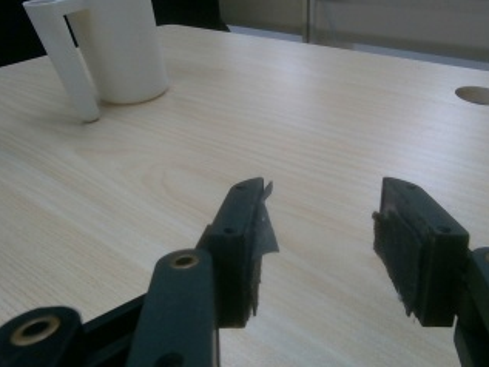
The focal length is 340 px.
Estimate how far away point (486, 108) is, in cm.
31.9
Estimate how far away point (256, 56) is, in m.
0.457
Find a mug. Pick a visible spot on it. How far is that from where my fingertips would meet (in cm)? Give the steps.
Where the fingertips would meet: pixel (319, 201), depth ≈ 11.2 cm
Mug: pixel (110, 20), depth ≈ 28.4 cm
Forward = object depth − fingertip depth = 28.4 − 11.2 = 17.2 cm
Right of the fingertips ≈ -16.5 cm
Down from the fingertips ≈ -14.4 cm
Total distance = √(forward² + right² + down²) = √(17.2² + (-16.5)² + (-14.4)²) = 27.8 cm
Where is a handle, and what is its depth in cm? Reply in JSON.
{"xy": [48, 28], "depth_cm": 25.1}
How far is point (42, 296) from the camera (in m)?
0.161
